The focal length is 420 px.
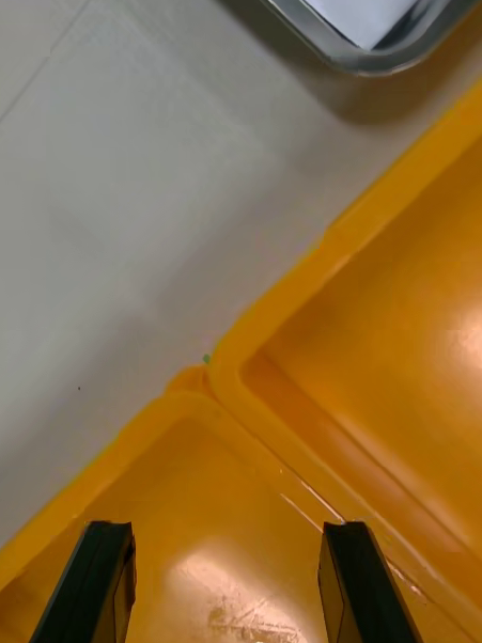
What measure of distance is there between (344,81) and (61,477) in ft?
1.02

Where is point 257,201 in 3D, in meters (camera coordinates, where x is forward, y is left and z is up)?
(0.252, -0.009, 0.071)

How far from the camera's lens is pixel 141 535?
0.30m

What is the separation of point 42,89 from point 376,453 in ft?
0.99

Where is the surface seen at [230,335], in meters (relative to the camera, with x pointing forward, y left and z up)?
(0.199, 0.005, -0.007)

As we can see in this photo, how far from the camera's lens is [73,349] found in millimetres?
271

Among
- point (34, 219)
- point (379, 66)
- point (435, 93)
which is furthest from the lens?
point (34, 219)

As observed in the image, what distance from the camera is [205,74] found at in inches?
9.42

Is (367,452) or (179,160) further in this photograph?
(367,452)

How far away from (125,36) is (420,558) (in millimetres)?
326

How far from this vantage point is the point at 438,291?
0.25 metres

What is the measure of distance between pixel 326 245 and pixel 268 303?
1.43 inches

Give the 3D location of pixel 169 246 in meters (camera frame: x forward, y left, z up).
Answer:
(0.253, 0.043, 0.045)

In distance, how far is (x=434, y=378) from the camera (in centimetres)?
26.3

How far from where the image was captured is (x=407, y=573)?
219 mm

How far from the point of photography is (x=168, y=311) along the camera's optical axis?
0.27 meters

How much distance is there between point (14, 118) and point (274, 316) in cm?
19.8

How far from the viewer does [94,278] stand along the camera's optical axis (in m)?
0.26

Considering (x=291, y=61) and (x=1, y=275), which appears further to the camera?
(x=1, y=275)

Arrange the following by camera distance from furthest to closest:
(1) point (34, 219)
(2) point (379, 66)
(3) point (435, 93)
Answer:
(1) point (34, 219) > (3) point (435, 93) > (2) point (379, 66)

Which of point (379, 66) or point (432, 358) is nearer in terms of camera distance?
point (379, 66)

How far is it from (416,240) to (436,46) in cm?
9.7

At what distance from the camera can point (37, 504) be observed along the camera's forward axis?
298 mm
